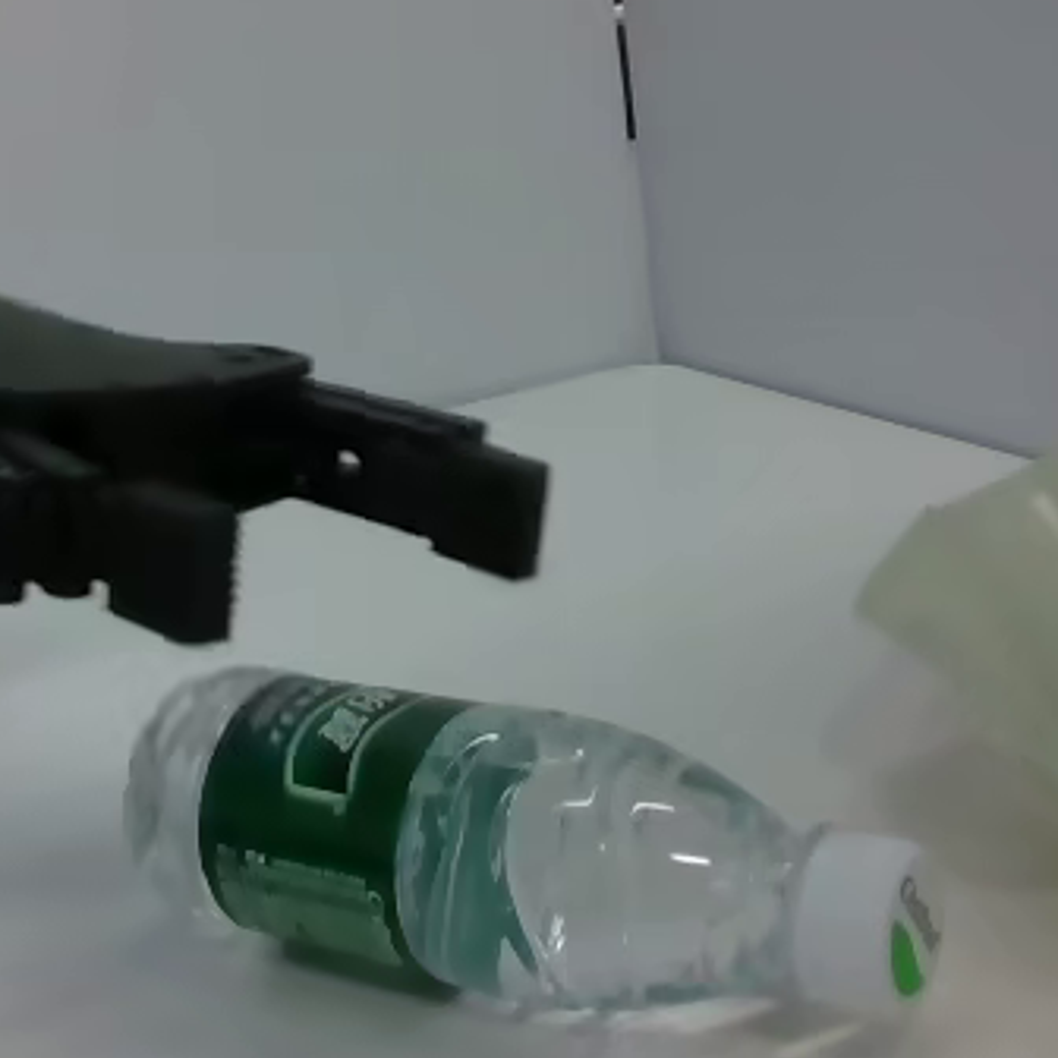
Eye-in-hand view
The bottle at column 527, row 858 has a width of 2in.
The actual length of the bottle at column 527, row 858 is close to 7in.
